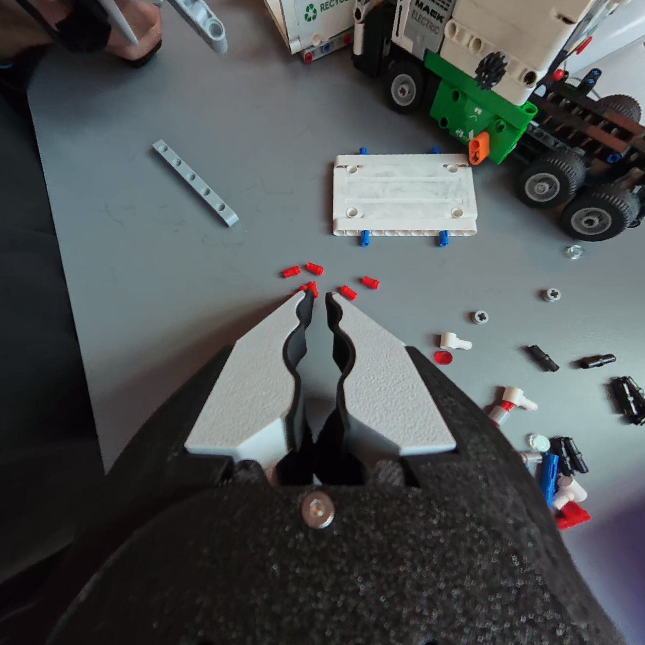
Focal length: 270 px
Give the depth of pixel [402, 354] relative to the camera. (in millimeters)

92 millimeters

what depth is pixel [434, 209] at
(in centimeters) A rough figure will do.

17 centimeters

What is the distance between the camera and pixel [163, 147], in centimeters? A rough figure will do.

19 centimeters

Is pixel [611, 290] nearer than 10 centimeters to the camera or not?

No

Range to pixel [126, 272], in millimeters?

171 millimeters

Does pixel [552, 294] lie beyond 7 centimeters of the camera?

Yes

